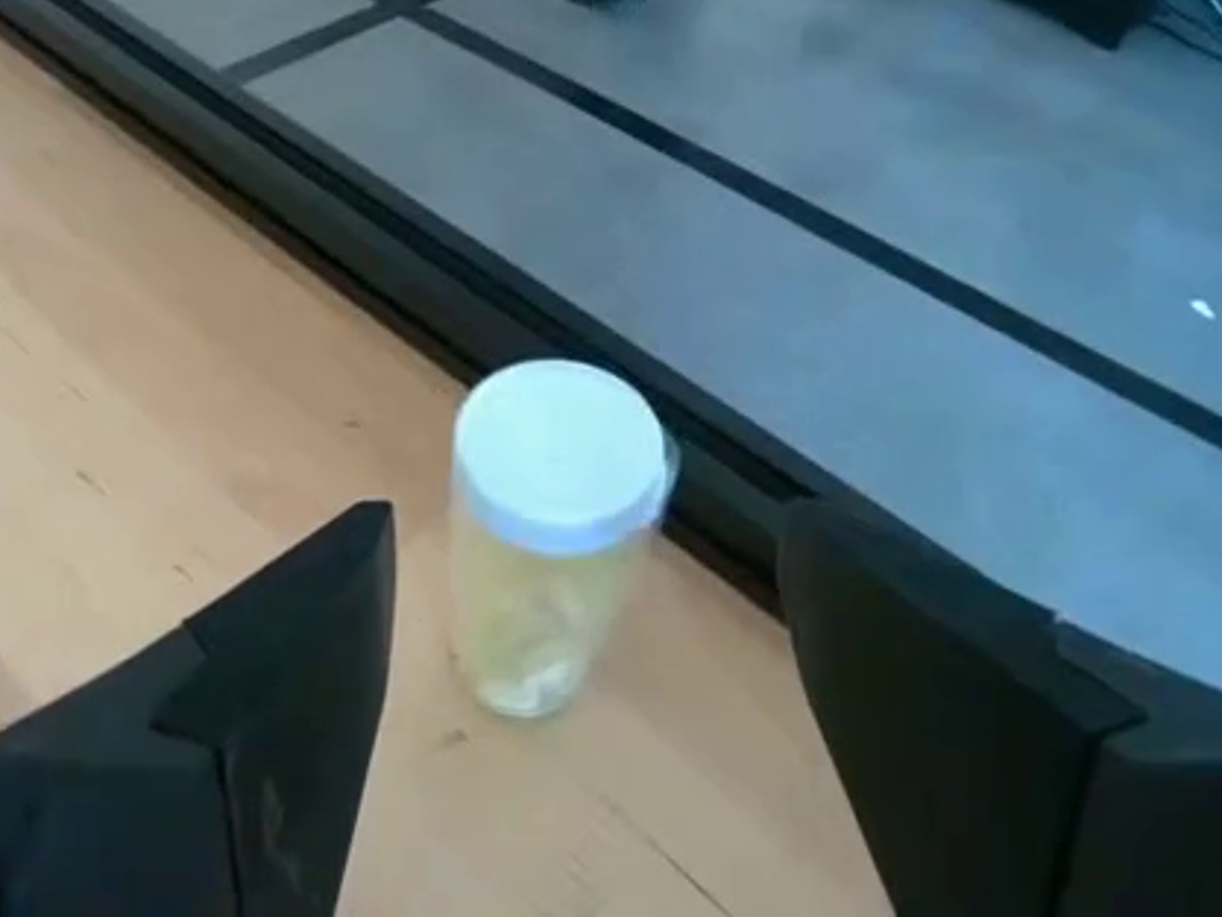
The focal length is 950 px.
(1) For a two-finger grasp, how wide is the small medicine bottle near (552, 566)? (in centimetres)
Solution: 2.6 cm
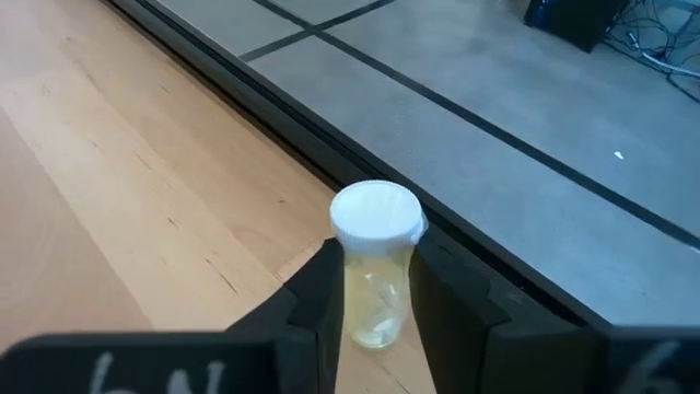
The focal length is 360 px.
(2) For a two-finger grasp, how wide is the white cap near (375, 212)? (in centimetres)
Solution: 2.7 cm
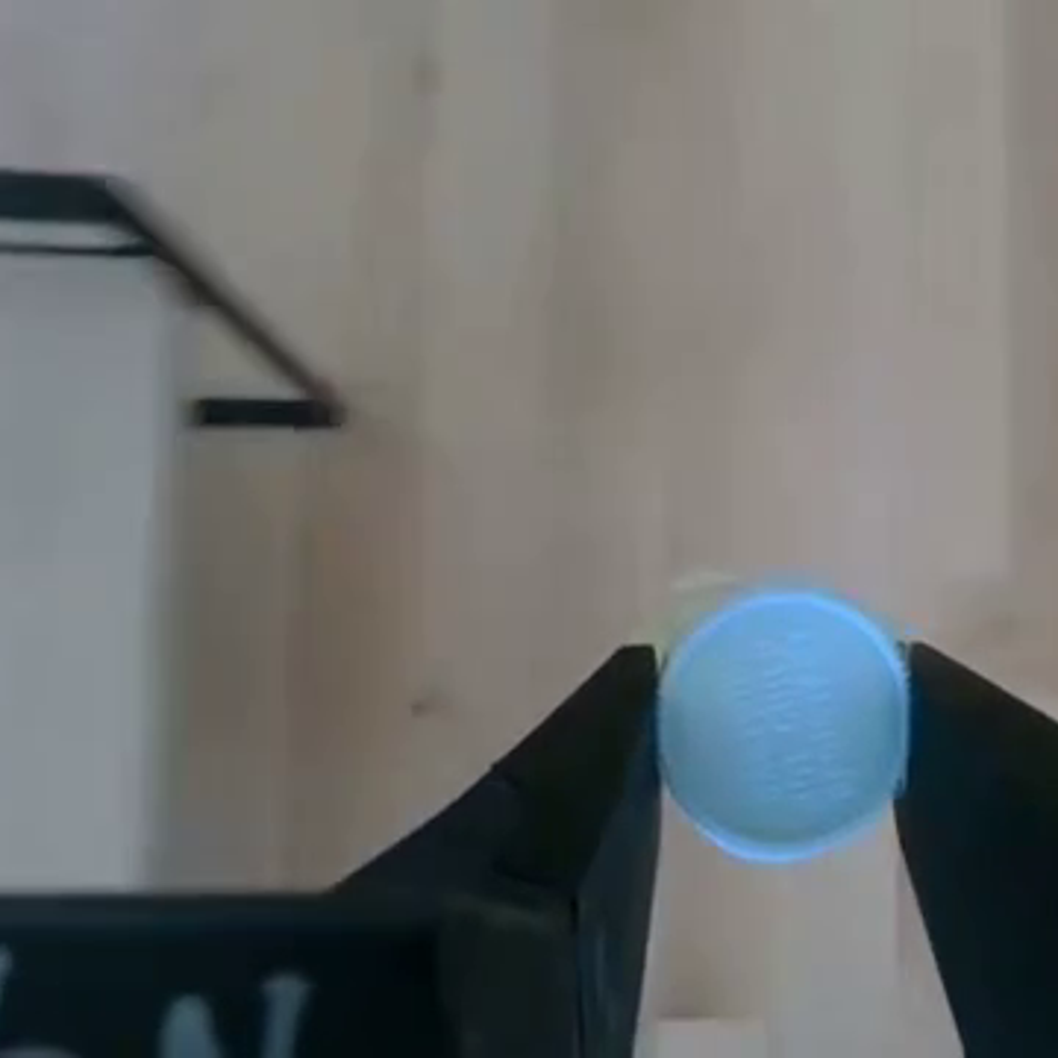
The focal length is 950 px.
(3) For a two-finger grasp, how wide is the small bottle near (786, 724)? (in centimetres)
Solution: 2.4 cm
